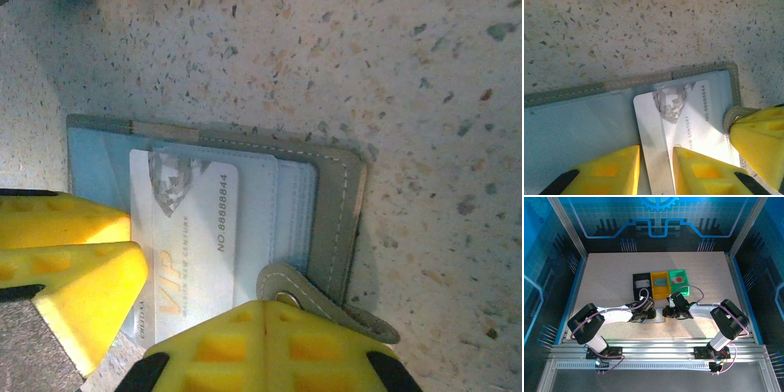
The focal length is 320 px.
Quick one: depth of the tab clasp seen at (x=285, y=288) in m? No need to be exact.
~0.09 m
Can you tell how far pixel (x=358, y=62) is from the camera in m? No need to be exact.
~0.08 m
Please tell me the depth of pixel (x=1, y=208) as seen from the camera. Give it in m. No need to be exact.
~0.12 m
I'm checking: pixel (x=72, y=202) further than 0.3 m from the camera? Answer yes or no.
no
